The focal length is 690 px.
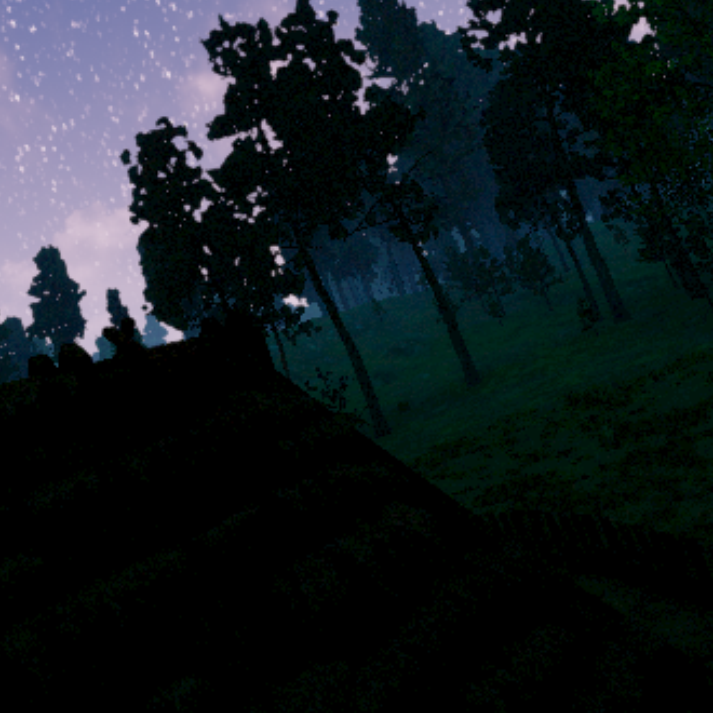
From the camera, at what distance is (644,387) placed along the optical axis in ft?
107

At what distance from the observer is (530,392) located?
44.8m

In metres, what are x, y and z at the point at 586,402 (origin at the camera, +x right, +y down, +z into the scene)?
(11.40, 2.19, 34.14)

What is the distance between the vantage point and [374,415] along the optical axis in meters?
54.2

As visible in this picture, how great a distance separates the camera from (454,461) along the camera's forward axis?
33456 mm

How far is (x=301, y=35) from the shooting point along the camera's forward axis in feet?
195

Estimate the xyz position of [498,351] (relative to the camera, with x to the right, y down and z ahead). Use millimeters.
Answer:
(14468, -671, 69442)

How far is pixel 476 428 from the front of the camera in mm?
39606

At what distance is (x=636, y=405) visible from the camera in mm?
30637

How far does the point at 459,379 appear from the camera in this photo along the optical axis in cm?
6283

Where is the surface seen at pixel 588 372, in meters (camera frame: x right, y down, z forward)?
(14.60, 0.92, 43.07)

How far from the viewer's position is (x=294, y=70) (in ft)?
193
